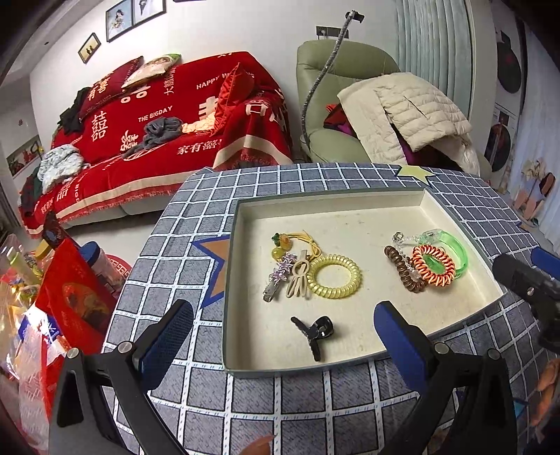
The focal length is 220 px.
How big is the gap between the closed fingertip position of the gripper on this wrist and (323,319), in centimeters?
5.4

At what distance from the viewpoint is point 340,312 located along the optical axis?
186 millimetres

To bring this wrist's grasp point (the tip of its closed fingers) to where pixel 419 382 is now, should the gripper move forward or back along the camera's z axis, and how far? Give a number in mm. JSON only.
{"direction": "back", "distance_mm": 77}

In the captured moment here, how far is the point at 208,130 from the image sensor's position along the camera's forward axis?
3.507 ft

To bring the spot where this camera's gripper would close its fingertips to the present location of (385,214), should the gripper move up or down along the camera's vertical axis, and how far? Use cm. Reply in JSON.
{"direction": "up", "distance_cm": 7.1}

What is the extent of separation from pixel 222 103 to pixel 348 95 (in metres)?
0.599

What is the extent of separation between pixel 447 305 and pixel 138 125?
1856mm

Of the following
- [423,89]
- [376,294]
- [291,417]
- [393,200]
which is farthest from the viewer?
[423,89]

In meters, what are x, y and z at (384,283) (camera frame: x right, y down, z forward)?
(0.105, 0.045, 0.202)

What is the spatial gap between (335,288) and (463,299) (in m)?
0.157

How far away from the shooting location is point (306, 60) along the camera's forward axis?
87.5 cm

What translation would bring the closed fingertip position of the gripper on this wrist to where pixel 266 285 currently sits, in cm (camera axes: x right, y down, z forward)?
(-1.6, 1.1, 8.3)

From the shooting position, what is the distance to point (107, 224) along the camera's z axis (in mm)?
1235

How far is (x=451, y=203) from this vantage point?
0.304 metres

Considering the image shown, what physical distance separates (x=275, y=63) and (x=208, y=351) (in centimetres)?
171.9

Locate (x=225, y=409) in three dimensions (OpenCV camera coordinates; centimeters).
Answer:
(-4.5, 13.4, 12.7)

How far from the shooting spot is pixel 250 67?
1.104m

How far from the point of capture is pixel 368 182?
14.14 inches

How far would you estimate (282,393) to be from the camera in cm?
13.8

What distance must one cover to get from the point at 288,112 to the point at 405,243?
150.1 centimetres

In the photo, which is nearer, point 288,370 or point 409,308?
point 288,370

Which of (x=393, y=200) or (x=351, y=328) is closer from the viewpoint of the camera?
(x=351, y=328)

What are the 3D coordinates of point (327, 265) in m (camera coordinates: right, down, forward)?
(0.047, 0.027, 0.225)

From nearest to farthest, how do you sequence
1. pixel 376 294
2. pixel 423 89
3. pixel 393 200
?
pixel 376 294 → pixel 393 200 → pixel 423 89

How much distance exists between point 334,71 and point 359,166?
0.976 metres

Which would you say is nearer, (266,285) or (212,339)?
(212,339)

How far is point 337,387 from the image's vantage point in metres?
0.137
